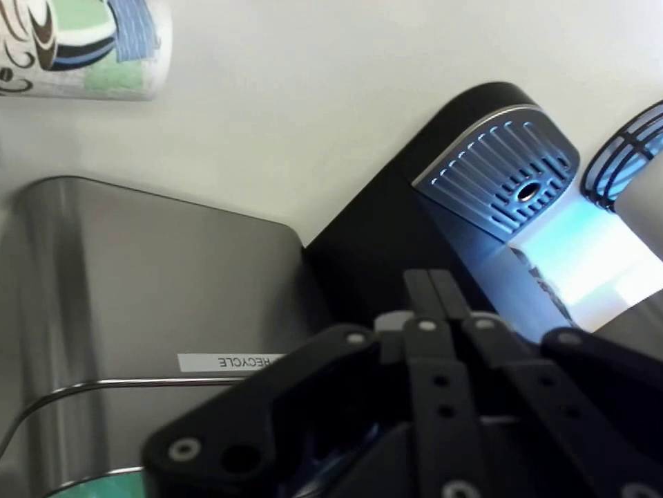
(1) Determine whether the recycle bin @ x=177, y=276 is positioned at a distance of less than 80 cm from the camera. (yes/no)
Solution: yes
(2) Distance of the point at x=428, y=335 from the lens?
Solution: 12.2 cm
(3) How far off is the point at x=92, y=254 from whoever took this picture?
Solution: 31.4 cm
(4) How far is the recycle bin @ x=177, y=276 to the point at x=300, y=373?
Solution: 25.6 cm
(5) Quick one: depth of the point at x=303, y=93?
Solution: 37.4 cm
